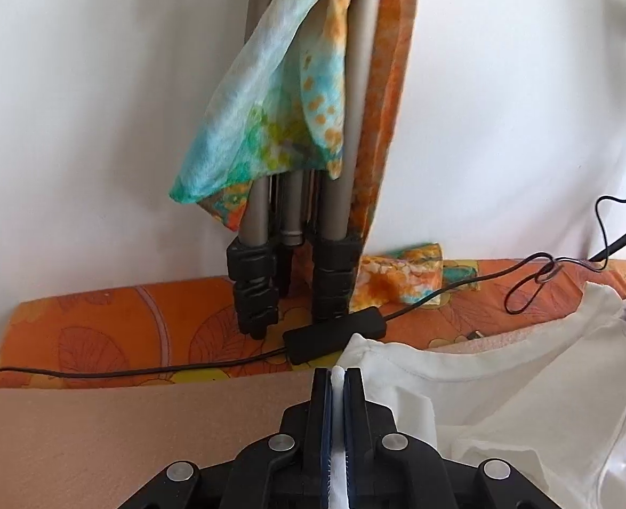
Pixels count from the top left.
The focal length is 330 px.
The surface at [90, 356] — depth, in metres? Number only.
0.20

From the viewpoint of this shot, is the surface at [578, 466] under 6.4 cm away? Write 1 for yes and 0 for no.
0

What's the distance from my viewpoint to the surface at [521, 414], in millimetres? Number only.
139

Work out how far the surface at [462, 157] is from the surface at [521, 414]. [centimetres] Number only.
19

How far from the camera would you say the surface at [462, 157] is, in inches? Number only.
9

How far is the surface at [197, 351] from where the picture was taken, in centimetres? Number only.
21

